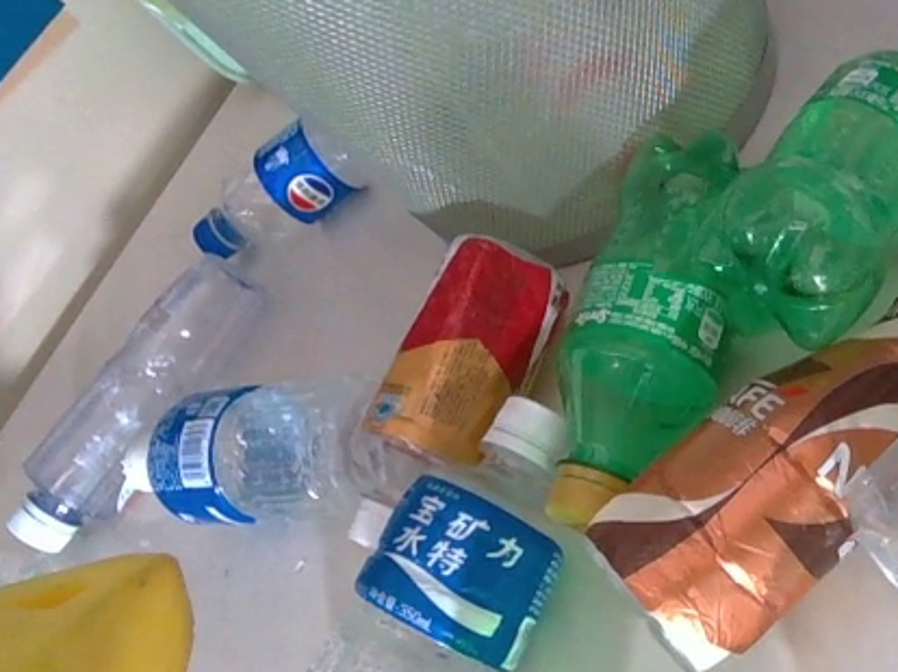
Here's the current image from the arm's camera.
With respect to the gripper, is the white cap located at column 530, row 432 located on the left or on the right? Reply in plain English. Left, judging by the image.
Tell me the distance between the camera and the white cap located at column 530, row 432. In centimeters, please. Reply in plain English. Depth: 31.2 centimeters.
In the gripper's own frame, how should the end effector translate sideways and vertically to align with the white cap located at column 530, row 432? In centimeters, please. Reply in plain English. Go 1.5 centimeters left and 11.2 centimeters down.
